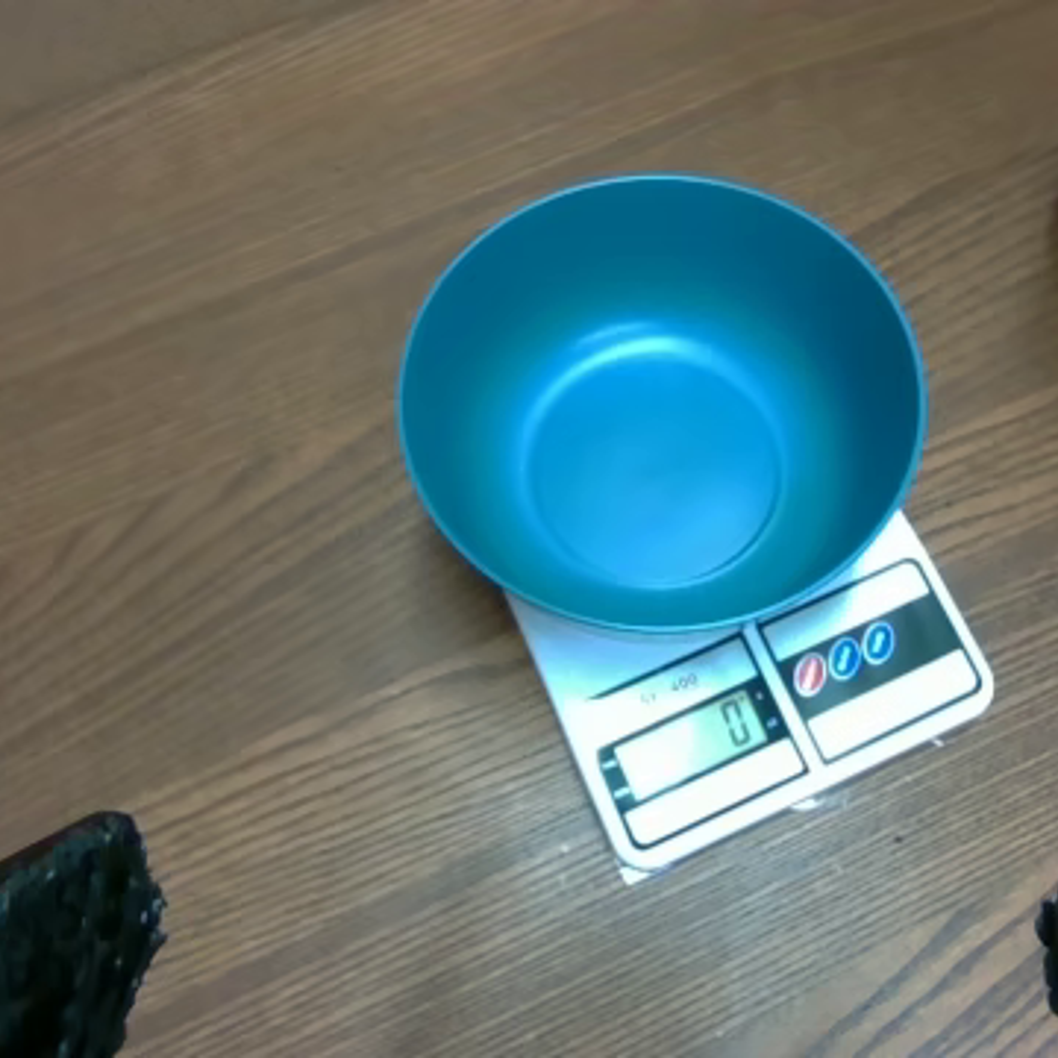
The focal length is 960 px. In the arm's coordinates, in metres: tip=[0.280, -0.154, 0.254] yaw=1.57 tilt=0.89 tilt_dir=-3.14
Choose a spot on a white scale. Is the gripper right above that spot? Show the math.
White scale: pixel (724, 721)
Where the gripper would land: (619, 943)
Gap right in the picture ≈ 0.037 m
Gap up in the picture ≈ 0.074 m
Picture right, in the arm's axes = (cos(yaw), sin(yaw)) = (cos(1.57), sin(1.57)) = (0.001, 1.000)
Picture up, in the arm's axes = (-sin(yaw), cos(yaw)) = (-1.000, 0.001)
Move = gap right × picture right + gap up × picture up = 0.037 × (0.001, 1.000) + 0.074 × (-1.000, 0.001) = (-0.074, 0.037) m
New position = tip + move = (0.280, -0.154) + (-0.074, 0.037) = (0.206, -0.117) m
Length of the move = √((-0.074)² + 0.037²) = 0.083 m
Lined up (within 0.02 m)? 0.083 ≥ 0.02, so no
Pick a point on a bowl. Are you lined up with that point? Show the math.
Bowl: pixel (659, 401)
Where the gripper would land: (619, 943)
Gap right in the picture ≈ 0.015 m
Gap up in the picture ≈ 0.194 m
Picture right, in the arm's axes = (cos(yaw), sin(yaw)) = (cos(1.57), sin(1.57)) = (0.001, 1.000)
Picture up, in the arm's axes = (-sin(yaw), cos(yaw)) = (-1.000, 0.001)
Move = gap right × picture right + gap up × picture up = 0.015 × (0.001, 1.000) + 0.194 × (-1.000, 0.001) = (-0.194, 0.015) m
New position = tip + move = (0.280, -0.154) + (-0.194, 0.015) = (0.086, -0.139) m
Length of the move = √((-0.194)² + 0.015²) = 0.195 m
Lined up (within 0.02 m)? 0.195 ≥ 0.02, so no
